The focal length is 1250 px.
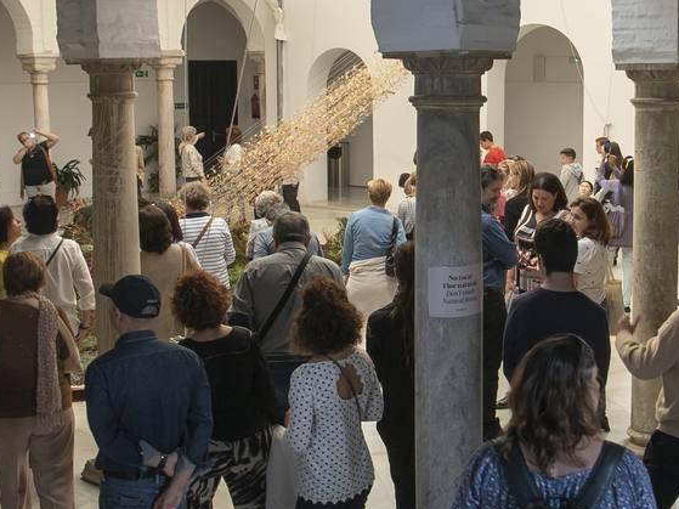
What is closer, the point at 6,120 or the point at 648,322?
the point at 648,322

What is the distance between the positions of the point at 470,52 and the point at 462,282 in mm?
916

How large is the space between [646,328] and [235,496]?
3343 mm

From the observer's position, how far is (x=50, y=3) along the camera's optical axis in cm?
1774

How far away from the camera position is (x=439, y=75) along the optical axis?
492 cm

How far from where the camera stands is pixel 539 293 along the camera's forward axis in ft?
16.6

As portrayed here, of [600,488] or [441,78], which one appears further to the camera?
[441,78]

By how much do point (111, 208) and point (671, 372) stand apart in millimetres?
4326

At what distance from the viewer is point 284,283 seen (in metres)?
5.83

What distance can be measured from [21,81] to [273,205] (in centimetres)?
1547

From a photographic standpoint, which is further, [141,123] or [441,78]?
[141,123]

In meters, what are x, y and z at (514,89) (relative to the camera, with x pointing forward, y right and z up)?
(22.70, 3.21, 3.04)

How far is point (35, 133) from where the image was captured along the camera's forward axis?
14.6 m

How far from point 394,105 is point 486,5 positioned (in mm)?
15200

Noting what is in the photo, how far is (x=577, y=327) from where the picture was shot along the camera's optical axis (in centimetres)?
502

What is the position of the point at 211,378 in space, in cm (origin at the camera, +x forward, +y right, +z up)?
(480, -47, -46)

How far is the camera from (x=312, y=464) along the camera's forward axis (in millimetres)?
4605

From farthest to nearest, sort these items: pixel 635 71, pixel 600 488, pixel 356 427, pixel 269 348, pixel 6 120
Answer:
pixel 6 120, pixel 635 71, pixel 269 348, pixel 356 427, pixel 600 488

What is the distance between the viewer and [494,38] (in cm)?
495

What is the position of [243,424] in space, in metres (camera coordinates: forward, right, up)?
(4.87, -0.36, -0.64)

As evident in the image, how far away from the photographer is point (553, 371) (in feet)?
8.98

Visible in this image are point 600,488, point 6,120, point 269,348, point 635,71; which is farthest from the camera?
point 6,120

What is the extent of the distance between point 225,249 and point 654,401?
110 inches
